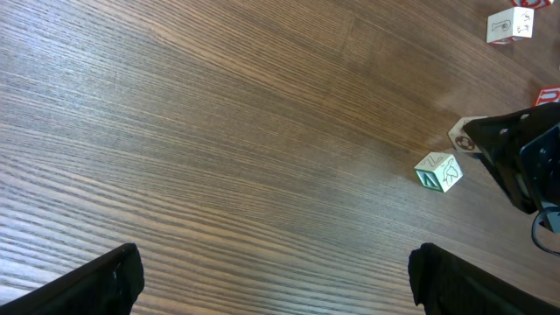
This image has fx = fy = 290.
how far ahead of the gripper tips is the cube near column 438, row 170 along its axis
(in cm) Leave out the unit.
18.4
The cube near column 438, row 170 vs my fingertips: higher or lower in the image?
higher
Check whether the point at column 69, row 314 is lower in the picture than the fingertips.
yes
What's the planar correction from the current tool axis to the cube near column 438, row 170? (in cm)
right 16.3, down 6.6
